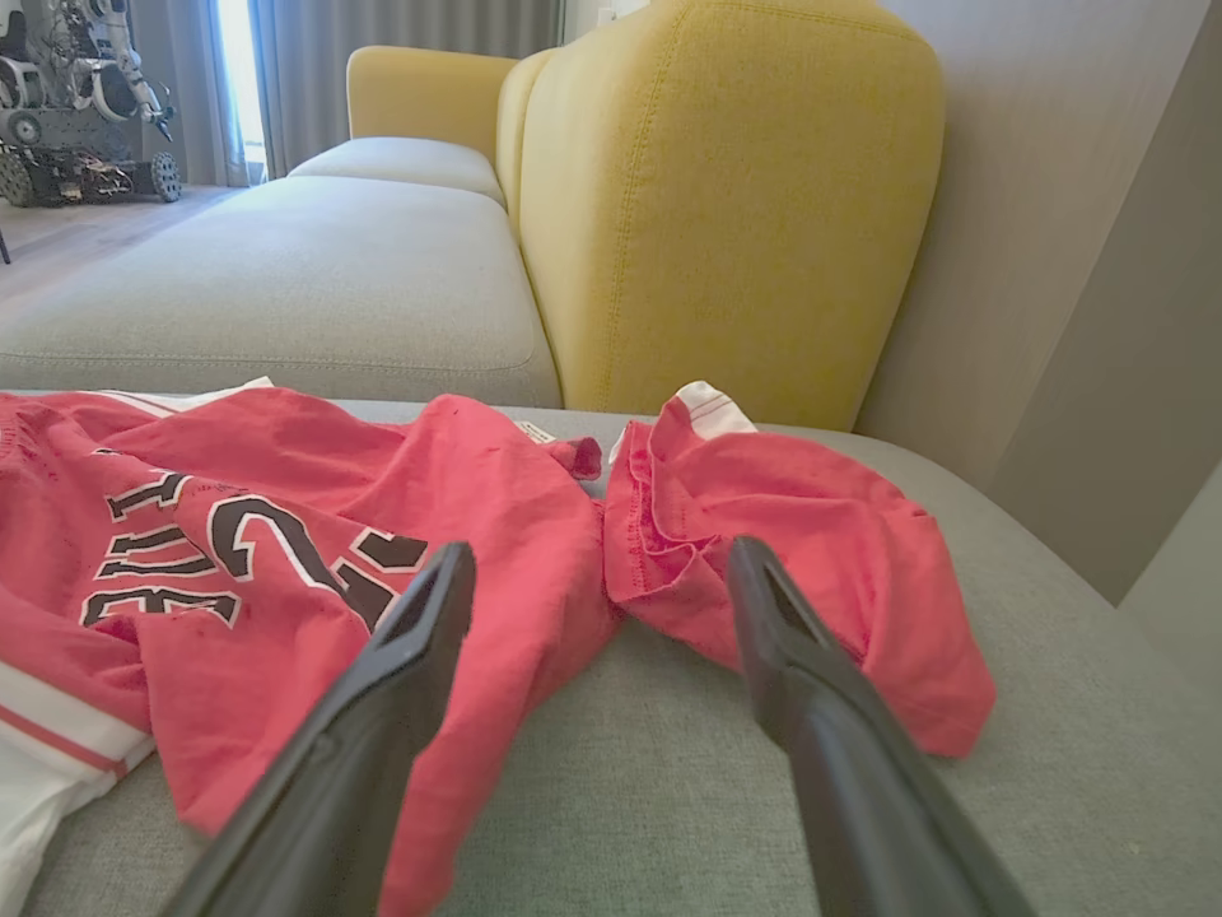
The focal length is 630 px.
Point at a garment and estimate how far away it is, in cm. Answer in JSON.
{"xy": [712, 482], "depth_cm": 28.6}
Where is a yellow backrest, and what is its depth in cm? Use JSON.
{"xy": [735, 131], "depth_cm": 49.4}
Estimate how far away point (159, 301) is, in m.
0.614
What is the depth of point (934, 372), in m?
0.576
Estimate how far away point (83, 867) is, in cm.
17.0
